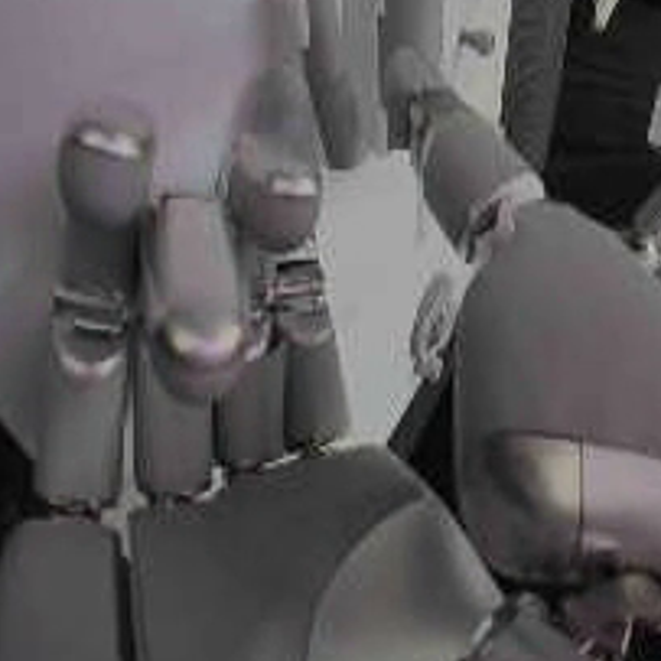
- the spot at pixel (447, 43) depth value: 193 millimeters.
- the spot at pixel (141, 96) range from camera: 95 millimeters.
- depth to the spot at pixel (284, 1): 115 millimeters.
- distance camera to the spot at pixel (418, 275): 291 millimeters.
